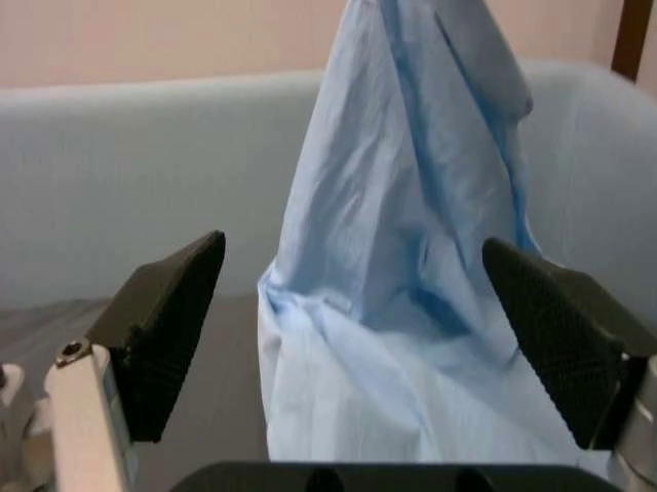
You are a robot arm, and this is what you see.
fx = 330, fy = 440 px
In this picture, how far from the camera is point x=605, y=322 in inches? 3
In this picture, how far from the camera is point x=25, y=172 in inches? 28
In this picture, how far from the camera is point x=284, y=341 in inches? 14
